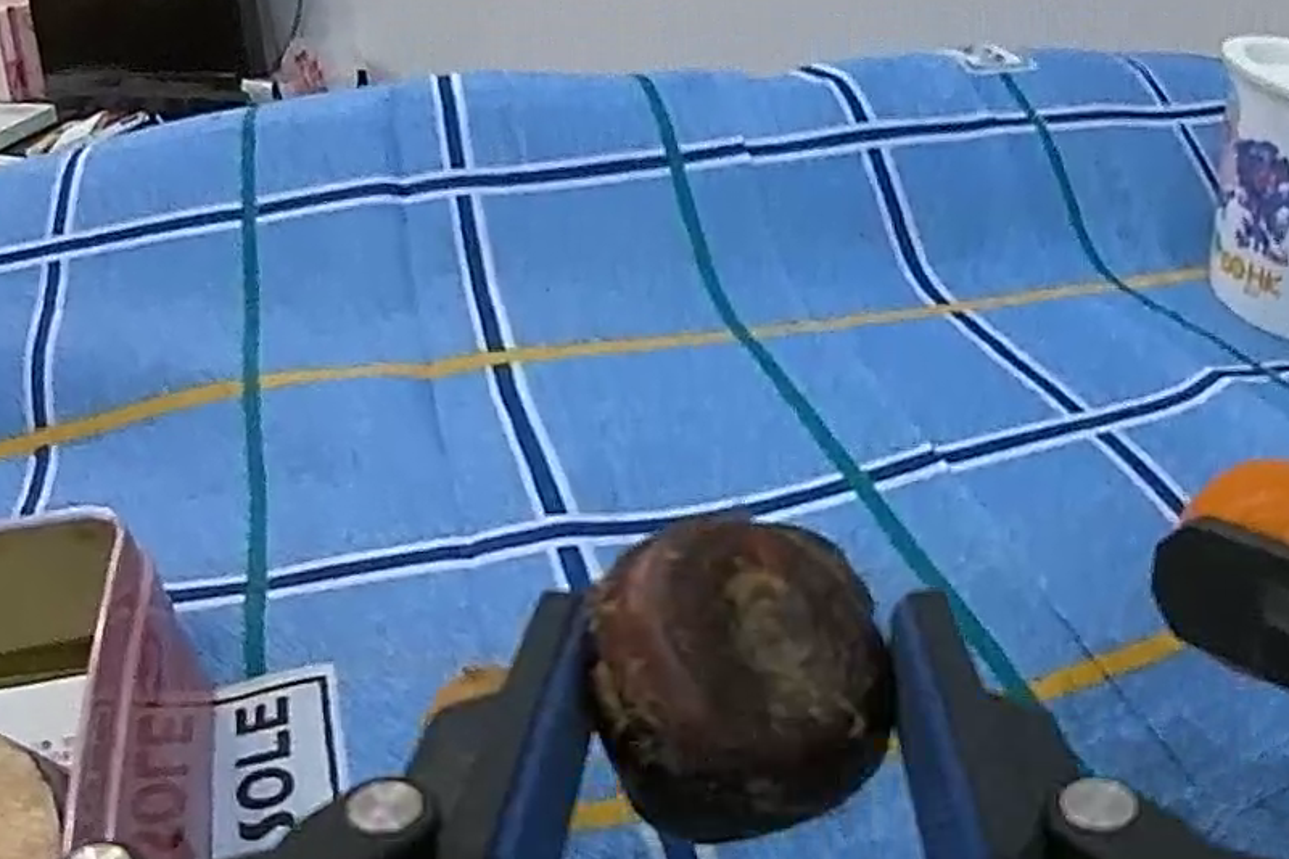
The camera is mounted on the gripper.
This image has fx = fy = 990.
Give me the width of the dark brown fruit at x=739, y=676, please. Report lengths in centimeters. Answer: 3.4 centimeters
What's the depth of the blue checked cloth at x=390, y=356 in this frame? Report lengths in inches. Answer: 11.3 inches
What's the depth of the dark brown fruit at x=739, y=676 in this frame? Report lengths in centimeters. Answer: 10.3 centimeters
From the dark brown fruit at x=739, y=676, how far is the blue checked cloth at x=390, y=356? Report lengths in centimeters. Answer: 21.7 centimeters
